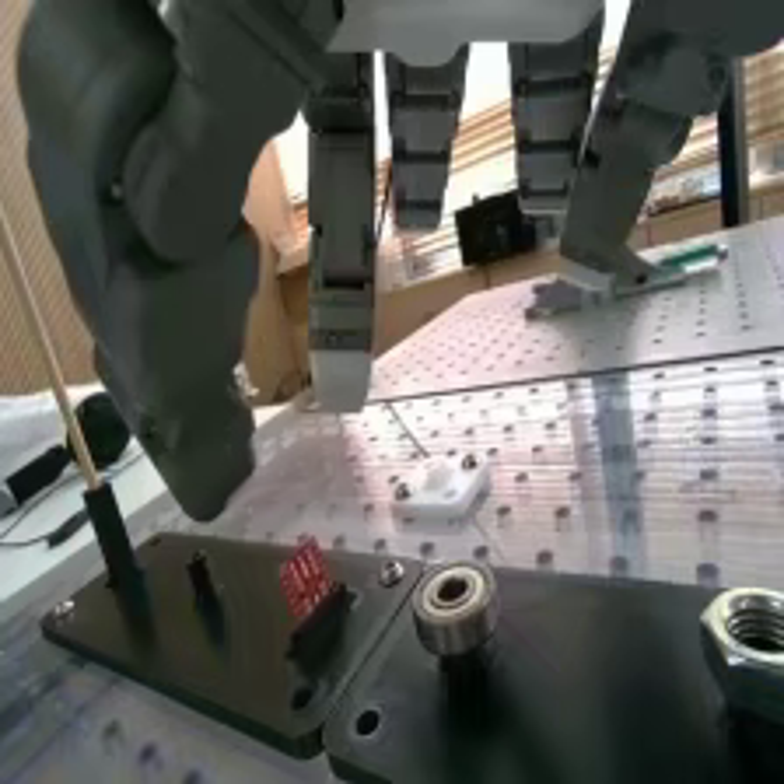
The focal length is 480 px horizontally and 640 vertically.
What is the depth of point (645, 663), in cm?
11.8
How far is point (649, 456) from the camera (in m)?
0.209
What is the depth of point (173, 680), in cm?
17.1
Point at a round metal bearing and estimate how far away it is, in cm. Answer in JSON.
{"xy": [456, 607], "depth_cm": 12.9}
